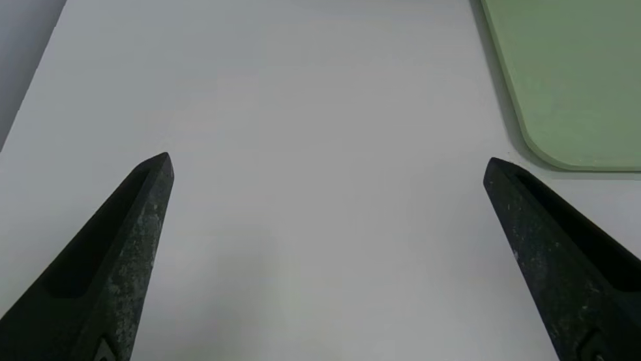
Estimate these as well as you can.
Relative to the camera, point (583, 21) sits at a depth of forty-three centimetres.
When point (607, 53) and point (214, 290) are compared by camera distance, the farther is point (607, 53).
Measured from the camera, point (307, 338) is twenty-seven centimetres away.
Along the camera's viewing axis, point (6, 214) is thirty centimetres out.
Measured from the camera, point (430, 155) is thirty-four centimetres away.
